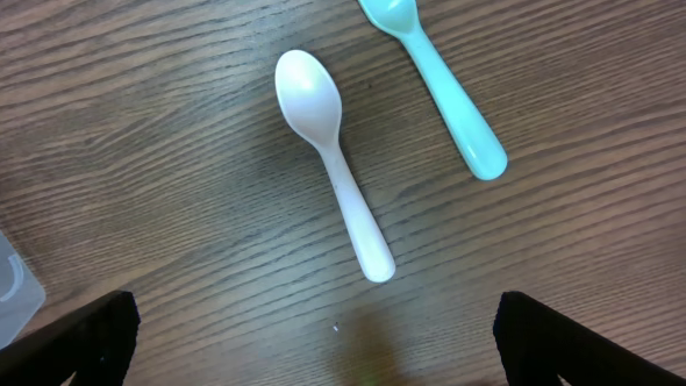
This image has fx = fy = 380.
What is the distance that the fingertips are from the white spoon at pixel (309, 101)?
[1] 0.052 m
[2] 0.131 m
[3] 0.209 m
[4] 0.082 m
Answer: [2]
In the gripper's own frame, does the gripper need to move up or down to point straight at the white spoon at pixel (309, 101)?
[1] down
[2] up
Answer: [2]
